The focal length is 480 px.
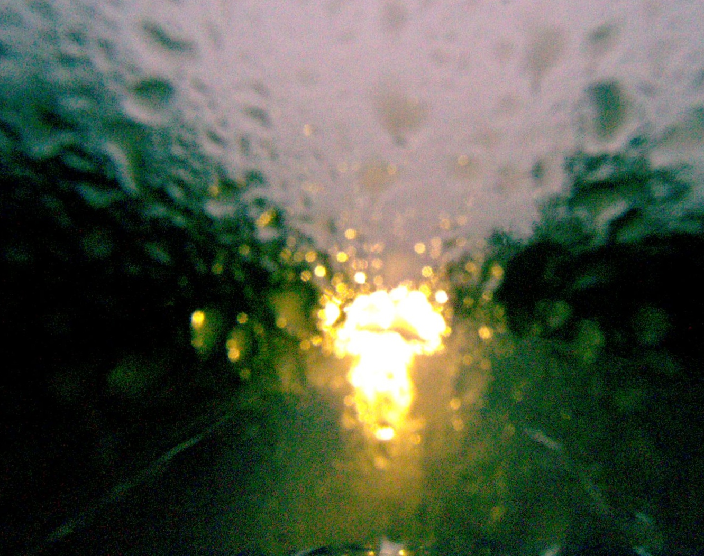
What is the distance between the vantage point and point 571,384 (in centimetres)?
849

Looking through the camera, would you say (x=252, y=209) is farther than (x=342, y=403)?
Yes

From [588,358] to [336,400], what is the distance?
7541mm

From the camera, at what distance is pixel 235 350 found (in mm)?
25602

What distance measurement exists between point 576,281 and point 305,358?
66.2 feet

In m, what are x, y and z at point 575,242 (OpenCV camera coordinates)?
(13.82, -2.16, 28.86)

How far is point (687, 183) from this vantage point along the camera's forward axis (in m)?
30.1

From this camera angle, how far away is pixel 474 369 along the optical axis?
1077 cm

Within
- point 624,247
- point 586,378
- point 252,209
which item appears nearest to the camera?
point 586,378

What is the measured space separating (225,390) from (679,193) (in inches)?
1228

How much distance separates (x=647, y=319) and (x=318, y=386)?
13.5 m

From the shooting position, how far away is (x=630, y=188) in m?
31.4

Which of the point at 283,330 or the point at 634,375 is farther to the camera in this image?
the point at 283,330

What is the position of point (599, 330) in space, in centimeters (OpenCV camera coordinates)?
(1011, 217, 1887)

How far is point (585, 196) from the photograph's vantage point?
2997 centimetres

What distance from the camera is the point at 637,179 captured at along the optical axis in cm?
2847

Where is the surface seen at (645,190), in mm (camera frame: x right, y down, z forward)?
(18395, -5464, 29103)

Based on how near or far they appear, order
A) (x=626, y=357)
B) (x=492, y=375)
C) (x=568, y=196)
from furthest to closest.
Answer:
(x=568, y=196) → (x=626, y=357) → (x=492, y=375)

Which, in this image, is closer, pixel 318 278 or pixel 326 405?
pixel 326 405

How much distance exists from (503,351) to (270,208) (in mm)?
53361

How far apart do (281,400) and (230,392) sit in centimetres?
147

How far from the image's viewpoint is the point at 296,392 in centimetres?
893

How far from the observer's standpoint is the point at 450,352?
14155 mm
